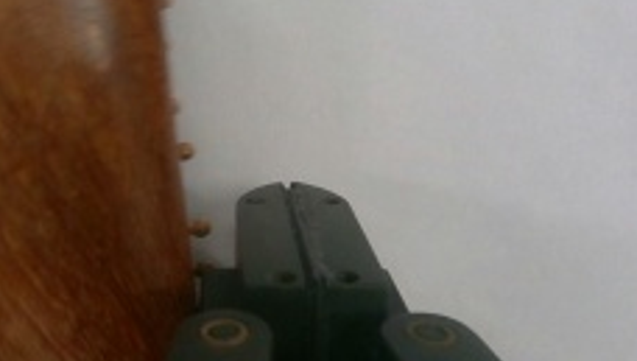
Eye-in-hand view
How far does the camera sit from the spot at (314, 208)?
93 mm
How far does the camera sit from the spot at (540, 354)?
119 mm
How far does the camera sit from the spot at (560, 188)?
122 mm
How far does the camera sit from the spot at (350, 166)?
118 mm
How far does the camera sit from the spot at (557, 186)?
122 mm
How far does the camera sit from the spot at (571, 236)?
122 mm
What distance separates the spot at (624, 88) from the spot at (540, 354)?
53 mm
